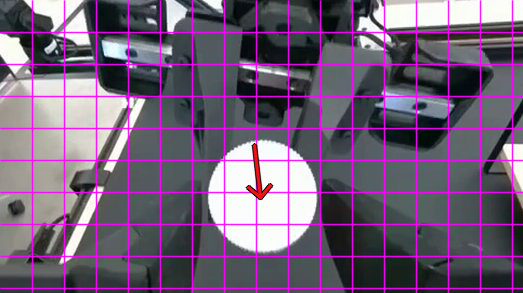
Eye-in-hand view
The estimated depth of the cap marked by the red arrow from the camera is 0.084 m.
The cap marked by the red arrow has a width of 0.026 m.
